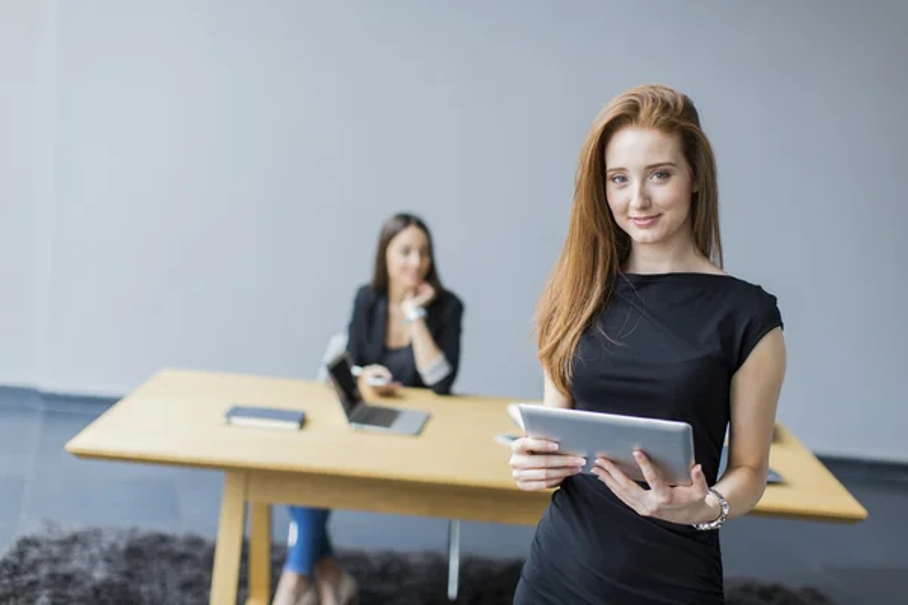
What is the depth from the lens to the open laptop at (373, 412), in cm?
278.7
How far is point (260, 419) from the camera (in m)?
2.676
